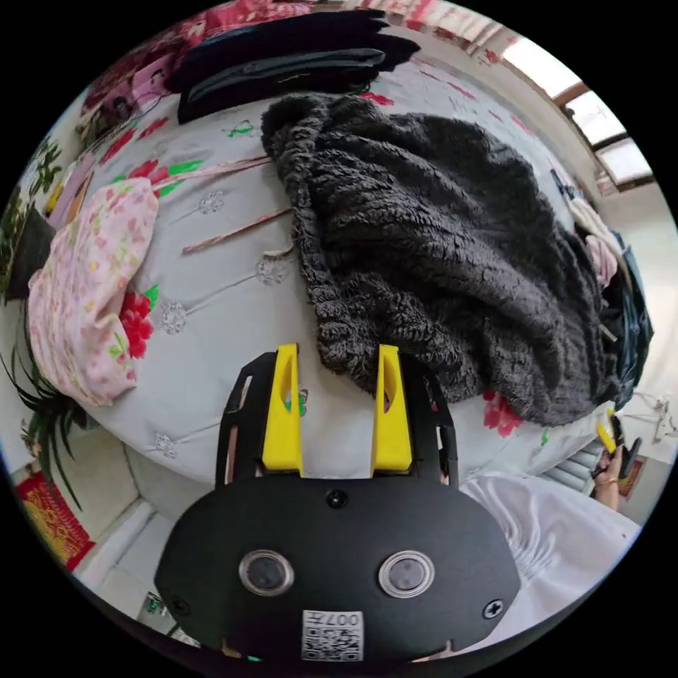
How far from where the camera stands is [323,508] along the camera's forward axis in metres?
0.043

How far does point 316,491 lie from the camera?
4.8 centimetres

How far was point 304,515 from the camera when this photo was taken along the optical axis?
0.042 m

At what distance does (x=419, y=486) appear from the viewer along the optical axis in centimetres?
4.8

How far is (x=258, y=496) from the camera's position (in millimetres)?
44

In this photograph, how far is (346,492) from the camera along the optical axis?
1.88 inches

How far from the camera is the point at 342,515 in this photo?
0.138 feet

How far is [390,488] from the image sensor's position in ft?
0.158

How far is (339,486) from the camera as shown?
49 mm
